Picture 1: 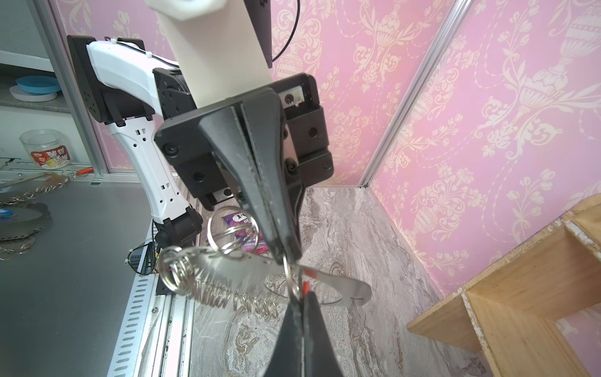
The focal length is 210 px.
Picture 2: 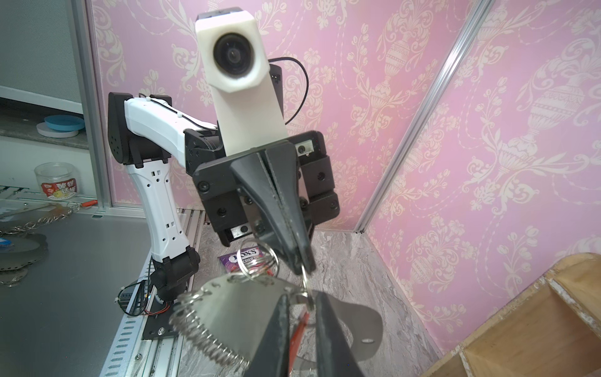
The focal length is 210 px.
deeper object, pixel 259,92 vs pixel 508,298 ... pixel 508,298
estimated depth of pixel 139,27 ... 51 centimetres
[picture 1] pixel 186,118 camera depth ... 11 centimetres
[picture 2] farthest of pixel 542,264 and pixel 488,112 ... pixel 488,112
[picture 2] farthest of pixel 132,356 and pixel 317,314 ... pixel 132,356
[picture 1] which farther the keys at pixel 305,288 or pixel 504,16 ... pixel 504,16
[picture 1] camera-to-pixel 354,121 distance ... 83 centimetres
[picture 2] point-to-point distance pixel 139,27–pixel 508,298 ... 111 centimetres
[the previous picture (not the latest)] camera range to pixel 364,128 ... 86 centimetres
